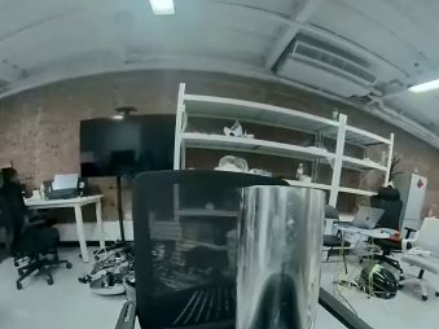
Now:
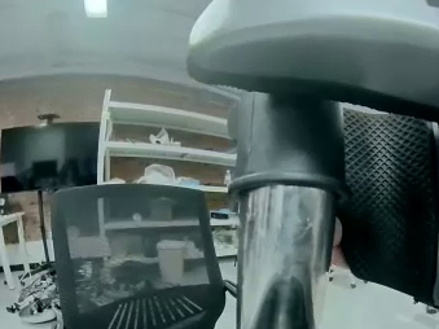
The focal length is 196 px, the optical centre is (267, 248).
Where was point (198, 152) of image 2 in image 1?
[271, 144]
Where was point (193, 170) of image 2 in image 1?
[266, 162]
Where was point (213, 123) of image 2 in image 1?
[286, 115]
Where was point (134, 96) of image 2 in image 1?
[207, 89]
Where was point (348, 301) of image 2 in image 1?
[417, 312]
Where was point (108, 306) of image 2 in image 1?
[182, 291]
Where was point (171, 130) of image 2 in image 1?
[245, 122]
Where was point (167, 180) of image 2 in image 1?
[240, 171]
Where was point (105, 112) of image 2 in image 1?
[180, 104]
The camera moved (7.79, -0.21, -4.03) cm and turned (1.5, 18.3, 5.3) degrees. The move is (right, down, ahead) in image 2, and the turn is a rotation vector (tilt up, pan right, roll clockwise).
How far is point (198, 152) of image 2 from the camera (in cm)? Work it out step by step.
Match in image 1: (271, 144)
Lens distortion: too large to triangulate
Depth by eye ≈ 224.5 cm
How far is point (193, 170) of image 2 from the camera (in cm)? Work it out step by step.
Match in image 1: (266, 162)
Lens distortion: too large to triangulate
Depth by eye ≈ 285.8 cm
